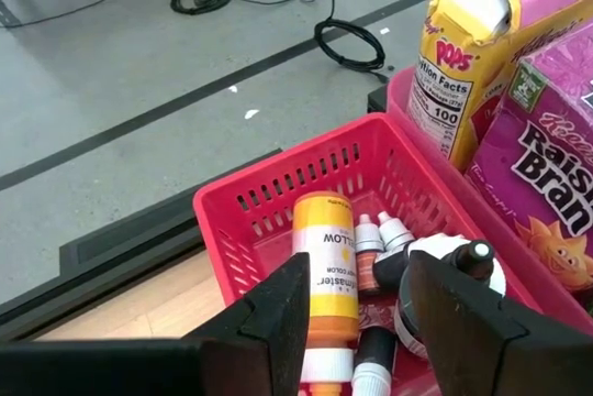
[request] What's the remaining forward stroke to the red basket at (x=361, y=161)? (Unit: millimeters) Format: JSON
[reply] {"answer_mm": 106}
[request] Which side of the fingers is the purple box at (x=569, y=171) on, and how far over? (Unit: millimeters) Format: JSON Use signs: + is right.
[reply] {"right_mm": 75}
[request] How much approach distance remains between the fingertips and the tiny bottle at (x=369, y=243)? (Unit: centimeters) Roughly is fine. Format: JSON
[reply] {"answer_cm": 8}
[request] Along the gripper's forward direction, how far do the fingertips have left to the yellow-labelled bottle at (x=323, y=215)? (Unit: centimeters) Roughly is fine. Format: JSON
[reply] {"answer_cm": 8}
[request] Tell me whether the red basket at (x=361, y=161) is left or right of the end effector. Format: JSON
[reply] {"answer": "right"}
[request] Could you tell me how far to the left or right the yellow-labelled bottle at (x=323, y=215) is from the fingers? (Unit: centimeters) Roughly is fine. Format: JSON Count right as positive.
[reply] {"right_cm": -1}
